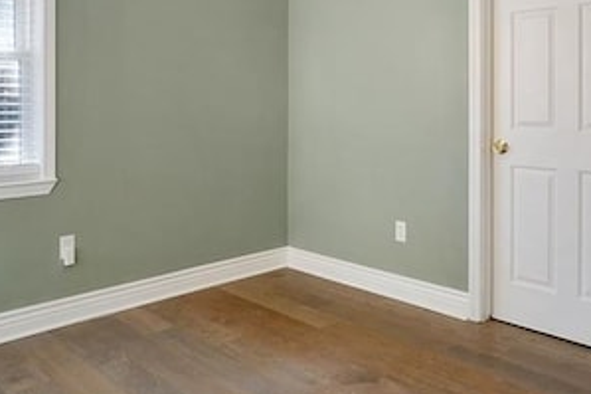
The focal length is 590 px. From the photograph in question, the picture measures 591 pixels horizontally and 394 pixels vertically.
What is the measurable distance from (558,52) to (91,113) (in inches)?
98.5

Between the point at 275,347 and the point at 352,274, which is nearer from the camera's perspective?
the point at 275,347

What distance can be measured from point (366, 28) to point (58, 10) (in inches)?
70.0

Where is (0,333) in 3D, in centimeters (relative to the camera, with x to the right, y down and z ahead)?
(-146, 66, 319)

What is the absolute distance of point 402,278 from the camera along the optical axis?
3629 mm

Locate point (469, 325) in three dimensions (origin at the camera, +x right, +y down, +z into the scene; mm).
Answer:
(935, 669, 3219)

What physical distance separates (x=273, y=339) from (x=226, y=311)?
18.9 inches

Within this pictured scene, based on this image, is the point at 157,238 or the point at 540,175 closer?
the point at 540,175

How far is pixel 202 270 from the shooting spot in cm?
392

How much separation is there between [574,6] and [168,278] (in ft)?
9.01

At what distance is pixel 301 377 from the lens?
8.93 feet

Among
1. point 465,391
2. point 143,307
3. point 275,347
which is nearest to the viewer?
point 465,391

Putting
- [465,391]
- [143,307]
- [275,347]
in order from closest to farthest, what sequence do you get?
[465,391] → [275,347] → [143,307]

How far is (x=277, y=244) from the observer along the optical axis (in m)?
4.33

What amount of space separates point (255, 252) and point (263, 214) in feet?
0.85

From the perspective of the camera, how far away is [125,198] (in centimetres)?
354

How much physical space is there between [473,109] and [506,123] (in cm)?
19

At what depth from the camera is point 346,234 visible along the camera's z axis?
3.95 metres

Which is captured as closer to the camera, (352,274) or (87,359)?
(87,359)

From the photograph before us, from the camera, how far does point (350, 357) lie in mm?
2900

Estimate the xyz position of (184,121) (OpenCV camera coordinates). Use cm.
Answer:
(-68, -48, 372)

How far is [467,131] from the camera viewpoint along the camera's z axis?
3168mm

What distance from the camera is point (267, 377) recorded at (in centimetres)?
273
